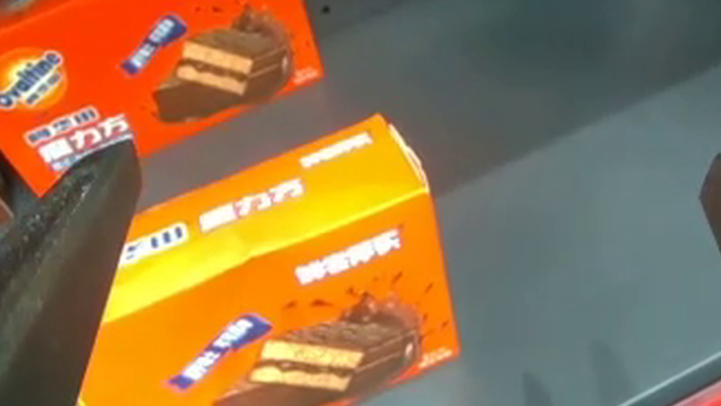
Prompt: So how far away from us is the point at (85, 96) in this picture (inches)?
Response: About 14.6 inches.

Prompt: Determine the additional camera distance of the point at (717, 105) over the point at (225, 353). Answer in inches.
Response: About 4.7 inches.

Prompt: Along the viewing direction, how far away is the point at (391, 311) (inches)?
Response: About 10.0 inches.

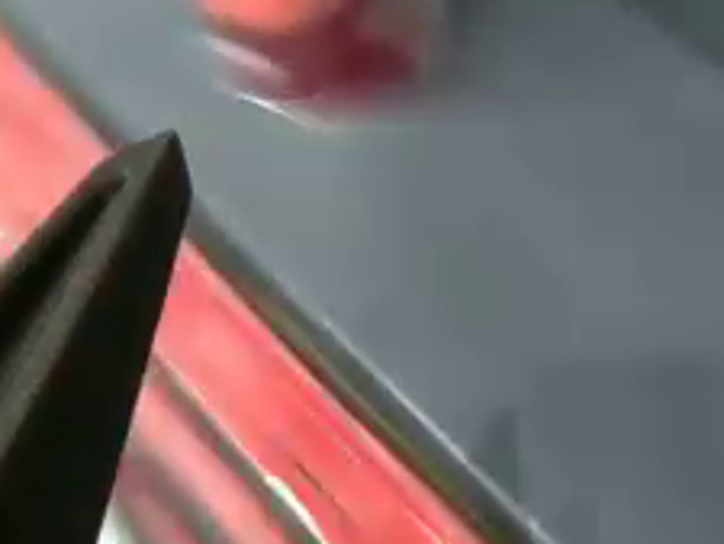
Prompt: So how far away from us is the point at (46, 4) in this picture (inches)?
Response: About 13.3 inches.

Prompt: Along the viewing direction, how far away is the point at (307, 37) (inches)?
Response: About 10.8 inches.

